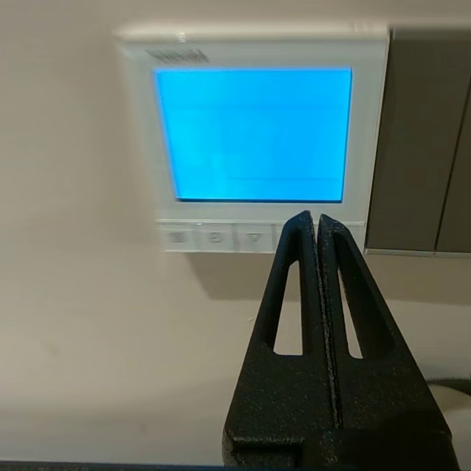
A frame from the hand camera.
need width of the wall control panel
8.4cm
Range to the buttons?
18.0cm
